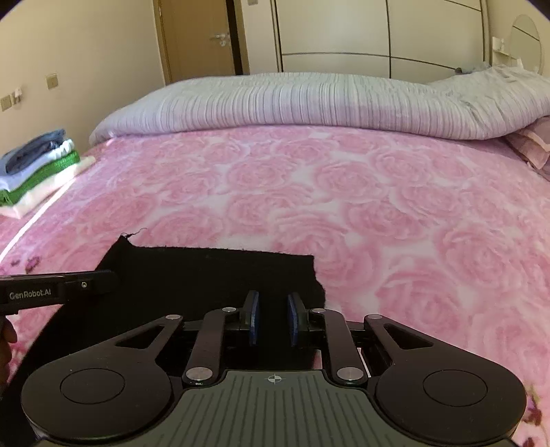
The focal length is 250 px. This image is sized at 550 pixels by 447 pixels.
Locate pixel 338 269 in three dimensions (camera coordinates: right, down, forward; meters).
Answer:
(0.062, 0.029, 0.242)

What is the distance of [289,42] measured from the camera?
5.243 feet

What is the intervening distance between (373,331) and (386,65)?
214.7 centimetres

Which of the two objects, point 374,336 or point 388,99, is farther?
point 388,99

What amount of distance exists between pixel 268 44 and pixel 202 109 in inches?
59.70

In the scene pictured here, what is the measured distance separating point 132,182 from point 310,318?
1.690 ft

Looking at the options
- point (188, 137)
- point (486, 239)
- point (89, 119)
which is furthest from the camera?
point (89, 119)

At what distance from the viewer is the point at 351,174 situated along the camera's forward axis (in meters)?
0.414

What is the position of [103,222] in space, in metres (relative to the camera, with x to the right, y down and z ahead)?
(-0.283, -0.027, 0.359)

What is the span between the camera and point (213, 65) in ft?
5.779

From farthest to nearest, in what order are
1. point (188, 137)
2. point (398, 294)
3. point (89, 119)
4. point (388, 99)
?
point (89, 119)
point (188, 137)
point (388, 99)
point (398, 294)

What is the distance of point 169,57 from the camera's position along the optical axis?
182.2 centimetres

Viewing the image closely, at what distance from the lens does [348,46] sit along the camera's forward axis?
59.31 inches

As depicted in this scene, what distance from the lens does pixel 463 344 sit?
0.152 metres

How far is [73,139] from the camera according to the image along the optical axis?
4.323 feet

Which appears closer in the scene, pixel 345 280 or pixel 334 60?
pixel 345 280

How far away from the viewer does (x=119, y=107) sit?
161.6 centimetres

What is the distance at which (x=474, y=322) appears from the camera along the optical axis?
0.165 meters

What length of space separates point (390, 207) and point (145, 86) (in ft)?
7.752

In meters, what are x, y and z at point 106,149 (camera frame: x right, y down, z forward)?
(-0.606, -0.321, 0.747)

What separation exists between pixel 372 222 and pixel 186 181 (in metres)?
0.329

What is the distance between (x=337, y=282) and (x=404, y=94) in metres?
0.602

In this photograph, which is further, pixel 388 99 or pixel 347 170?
pixel 388 99
